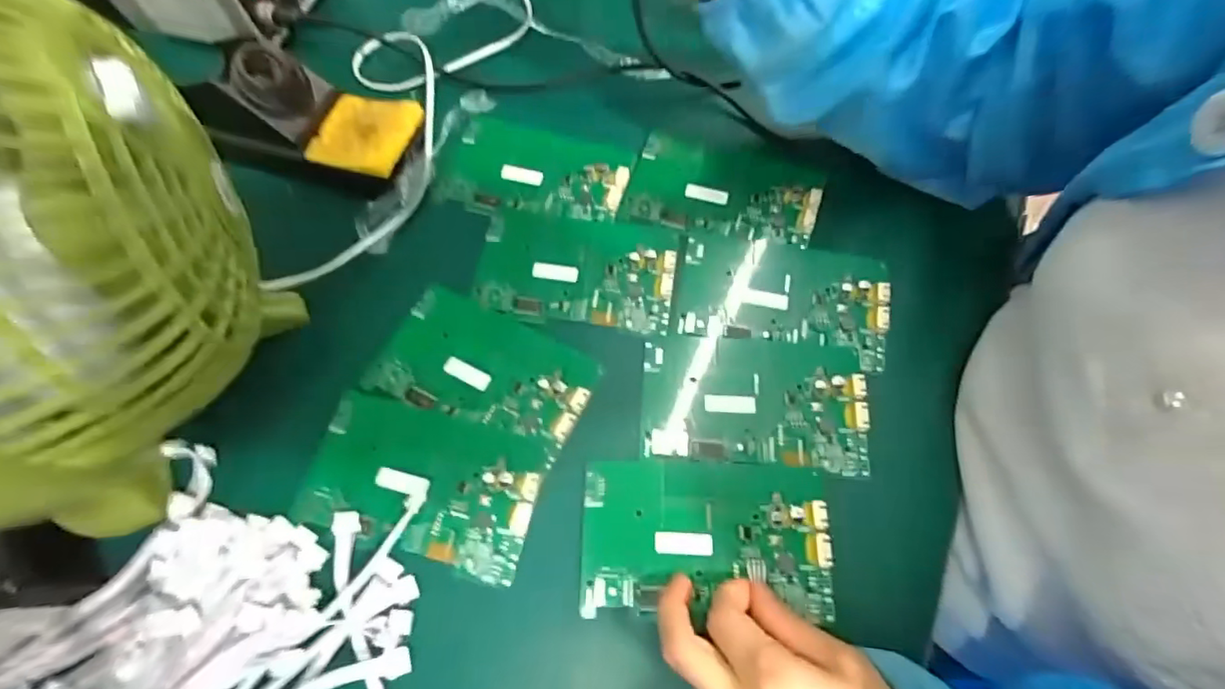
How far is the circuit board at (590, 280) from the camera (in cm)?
37.4
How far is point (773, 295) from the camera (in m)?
0.36
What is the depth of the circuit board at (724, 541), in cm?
30.3
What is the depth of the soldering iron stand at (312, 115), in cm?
38.9
